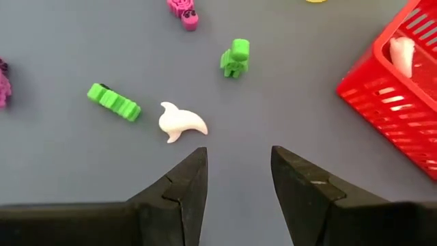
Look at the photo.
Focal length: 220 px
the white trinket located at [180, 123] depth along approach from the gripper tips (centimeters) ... 4
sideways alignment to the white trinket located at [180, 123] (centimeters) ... 3 left
